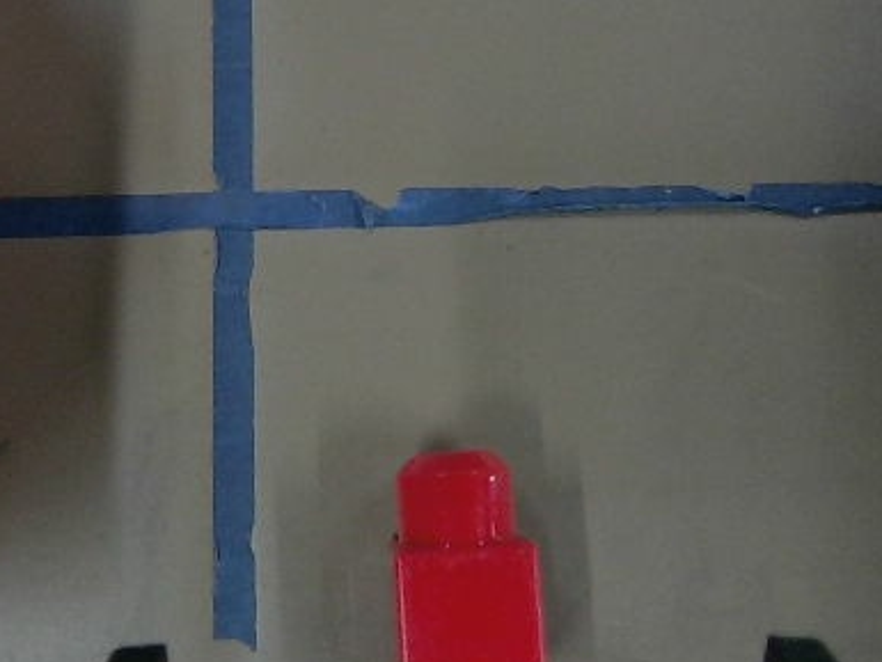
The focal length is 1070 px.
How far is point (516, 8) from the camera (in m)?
0.28
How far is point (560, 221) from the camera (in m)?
0.27
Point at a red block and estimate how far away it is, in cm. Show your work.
Position in the image: (473, 635)
Edges: (396, 594), (540, 586)
Apparent size = sqrt((540 - 396)**2 + (594 - 586)**2) = 144 px
Real size ~ 3.1 cm
Depth = focal length * real size / apparent size = 1070 * 3.1 / 144 = 23.0 cm
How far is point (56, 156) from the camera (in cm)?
26.6
